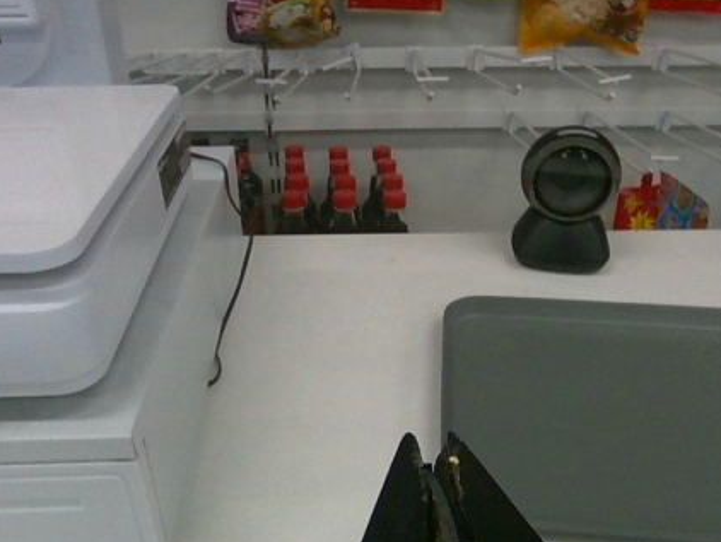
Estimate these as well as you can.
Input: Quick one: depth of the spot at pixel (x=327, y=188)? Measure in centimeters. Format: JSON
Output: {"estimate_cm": 108.1}
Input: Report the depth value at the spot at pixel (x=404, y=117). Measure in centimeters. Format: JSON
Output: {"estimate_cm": 112.5}
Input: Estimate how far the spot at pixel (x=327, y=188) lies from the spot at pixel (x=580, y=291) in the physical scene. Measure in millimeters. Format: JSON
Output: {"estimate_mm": 530}
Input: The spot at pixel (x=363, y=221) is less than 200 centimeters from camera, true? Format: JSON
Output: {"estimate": true}
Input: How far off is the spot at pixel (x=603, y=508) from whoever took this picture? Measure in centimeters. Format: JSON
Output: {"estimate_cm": 40.5}
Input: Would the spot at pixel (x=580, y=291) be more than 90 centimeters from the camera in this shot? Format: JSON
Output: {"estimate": false}
